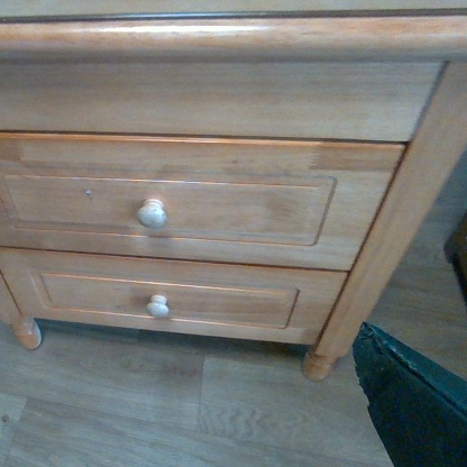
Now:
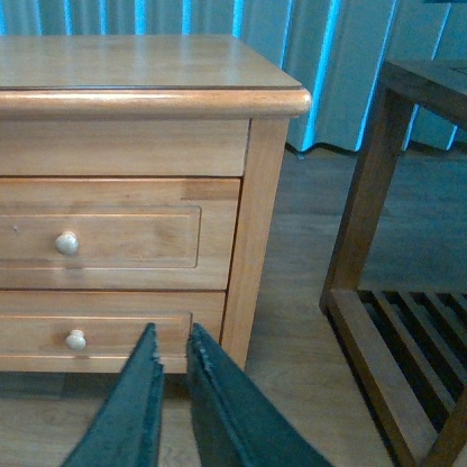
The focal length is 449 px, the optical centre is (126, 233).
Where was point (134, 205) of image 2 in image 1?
[243, 173]
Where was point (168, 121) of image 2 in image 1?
[310, 64]
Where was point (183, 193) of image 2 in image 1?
[314, 161]
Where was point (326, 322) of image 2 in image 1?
[451, 271]
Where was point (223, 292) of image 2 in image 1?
[345, 272]
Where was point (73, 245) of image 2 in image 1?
[159, 219]
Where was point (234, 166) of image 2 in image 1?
[398, 128]
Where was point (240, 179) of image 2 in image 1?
[405, 144]
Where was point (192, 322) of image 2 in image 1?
[299, 300]
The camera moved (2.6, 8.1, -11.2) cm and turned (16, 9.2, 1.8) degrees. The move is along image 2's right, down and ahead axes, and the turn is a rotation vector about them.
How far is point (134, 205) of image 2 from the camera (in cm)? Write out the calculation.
Match in image 1: (243, 173)
Lens distortion: small
With the camera's turn undone = (243, 173) rotated by (-16, -9.2, -1.8) degrees = (168, 297)
Parallax in y = 297 - 205 = 92 px
Pixels from centre = 297 - 233 = 64 px
Depth = (focal length * move down - pixels from centre * move ahead) / parallax = (449 * 8.1 - 64 * (-11.2)) / 92 = (3636.9 - (-716.8)) / 92 = 4353.7 / 92 = 47.3 cm
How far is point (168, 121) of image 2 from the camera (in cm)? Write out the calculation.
Match in image 1: (310, 64)
Lens distortion: small
With the camera's turn undone = (310, 64) rotated by (-16, -9.2, -1.8) degrees = (219, 198)
Parallax in y = 198 - 121 = 77 px
Pixels from centre = 198 - 233 = -35 px
Depth = (focal length * move down - pixels from centre * move ahead) / parallax = (449 * 8.1 - (-35) * (-11.2)) / 77 = (3636.9 - 392) / 77 = 3244.9 / 77 = 42.1 cm
